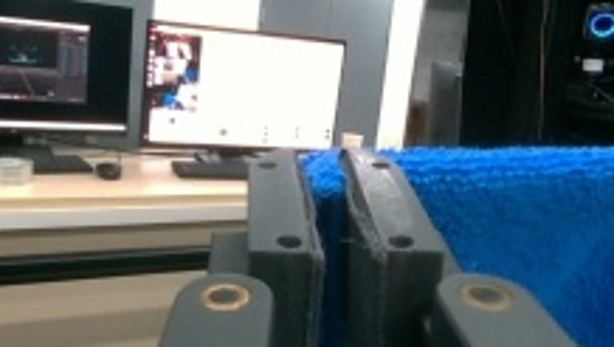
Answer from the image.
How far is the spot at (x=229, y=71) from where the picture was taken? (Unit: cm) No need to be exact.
176 cm
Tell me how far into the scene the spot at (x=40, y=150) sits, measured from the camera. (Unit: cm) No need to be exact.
159 cm
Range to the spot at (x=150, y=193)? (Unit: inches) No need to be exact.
55 in
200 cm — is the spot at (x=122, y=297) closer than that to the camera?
yes
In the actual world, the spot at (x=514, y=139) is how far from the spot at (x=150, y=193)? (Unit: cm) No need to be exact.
87 cm
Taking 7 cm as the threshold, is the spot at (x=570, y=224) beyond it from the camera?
yes
